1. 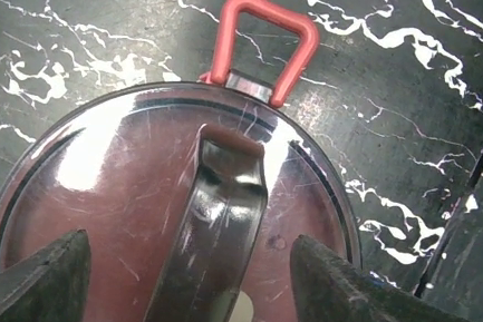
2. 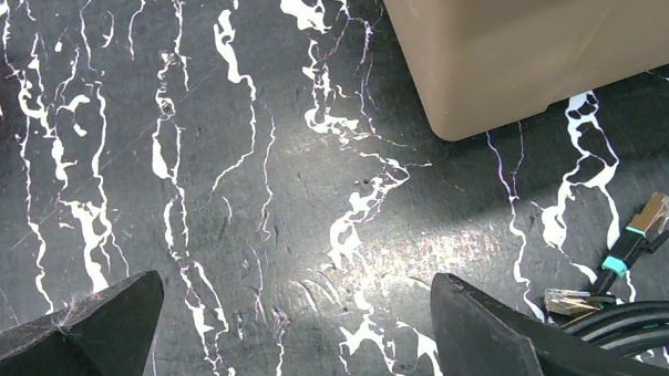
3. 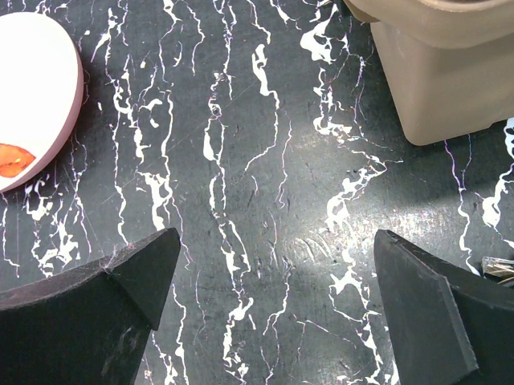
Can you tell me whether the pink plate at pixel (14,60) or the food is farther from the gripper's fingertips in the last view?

pink plate

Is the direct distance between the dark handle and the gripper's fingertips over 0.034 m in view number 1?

no

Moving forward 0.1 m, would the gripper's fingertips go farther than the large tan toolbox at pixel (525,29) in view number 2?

yes

